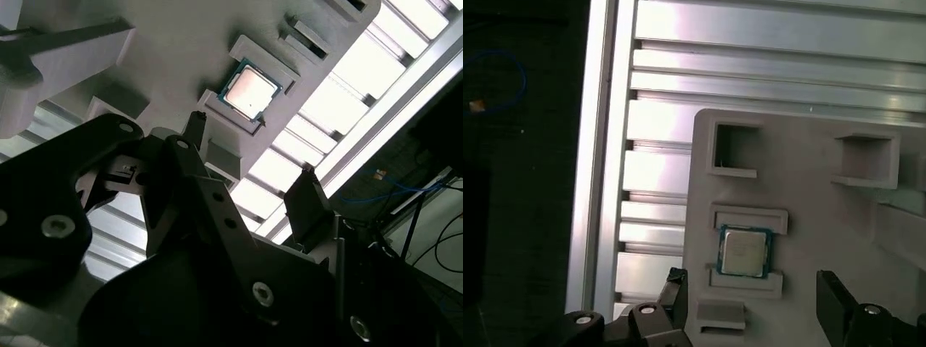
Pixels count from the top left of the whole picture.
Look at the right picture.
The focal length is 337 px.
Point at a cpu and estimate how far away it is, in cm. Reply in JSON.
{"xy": [745, 253], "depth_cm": 24.3}
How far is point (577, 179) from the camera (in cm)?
26.1
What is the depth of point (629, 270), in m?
0.261
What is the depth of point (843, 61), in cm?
26.8
